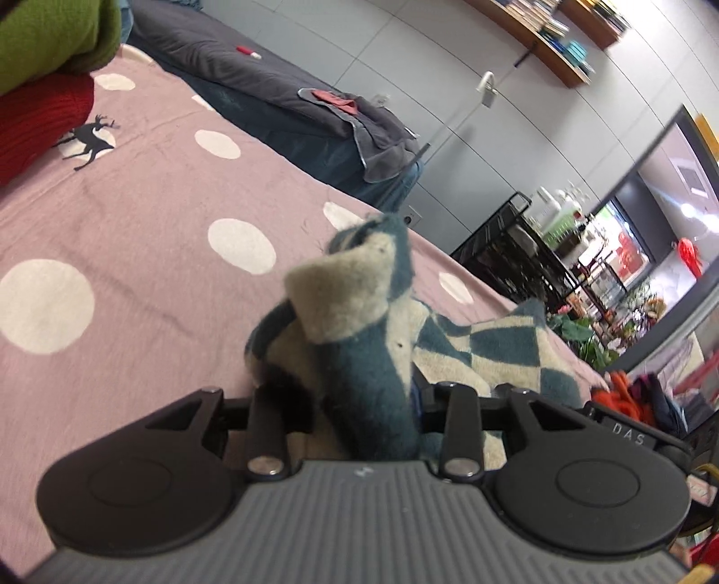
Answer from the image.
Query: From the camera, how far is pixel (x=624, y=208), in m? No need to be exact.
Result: Roughly 3.21 m.
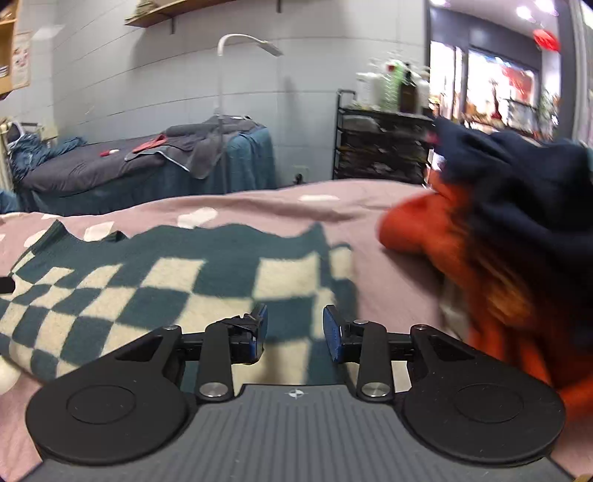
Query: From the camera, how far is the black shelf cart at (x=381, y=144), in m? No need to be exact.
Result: Roughly 0.84 m.
